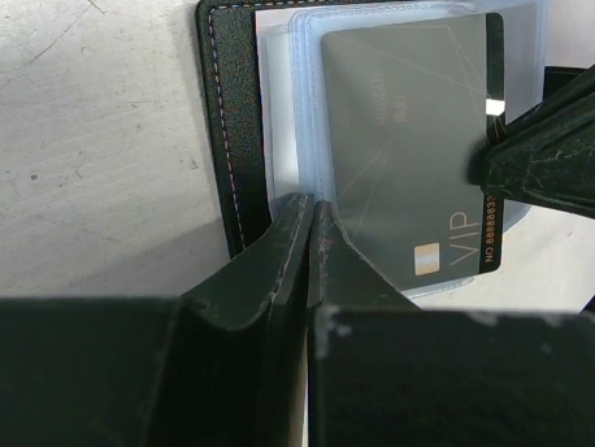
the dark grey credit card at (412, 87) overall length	8.2 centimeters
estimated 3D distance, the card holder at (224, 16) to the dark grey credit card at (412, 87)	5.5 centimeters
